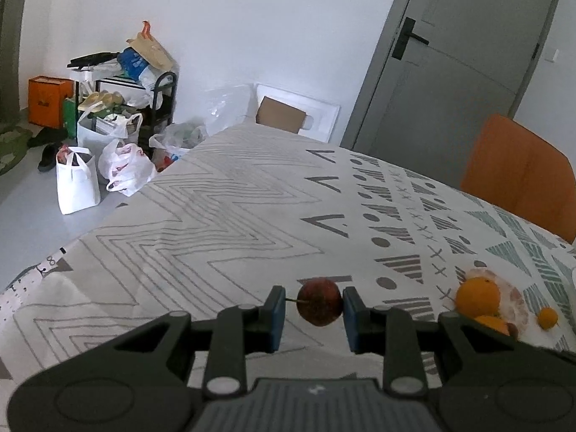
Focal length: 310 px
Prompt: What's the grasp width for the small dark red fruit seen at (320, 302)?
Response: 2.1 centimetres or so.

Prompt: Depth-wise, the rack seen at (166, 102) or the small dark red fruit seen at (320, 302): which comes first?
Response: The small dark red fruit is closer.

